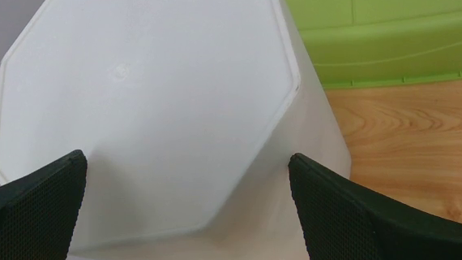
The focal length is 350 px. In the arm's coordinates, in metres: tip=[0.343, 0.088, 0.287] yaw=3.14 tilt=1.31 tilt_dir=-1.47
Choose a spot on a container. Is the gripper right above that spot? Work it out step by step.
Container: pixel (157, 74)
Spot straight below the gripper: (186, 158)
Error right in the picture ≈ -0.006 m
Error up in the picture ≈ 0.032 m
Picture right, in the arm's axes = (cos(yaw), sin(yaw)) = (cos(3.14), sin(3.14)) = (-1.000, 0.002)
Picture up, in the arm's axes = (-sin(yaw), cos(yaw)) = (-0.002, -1.000)
Move = error right × picture right + error up × picture up = -0.006 × (-1.000, 0.002) + 0.032 × (-0.002, -1.000) = (0.006, -0.032) m
New position = tip + move = (0.343, 0.088) + (0.006, -0.032) = (0.349, 0.056) m
Length of the move = √(0.006² + (-0.032)²) = 0.033 m
Lined up (within 0.02 m)? 0.033 ≥ 0.02, so no
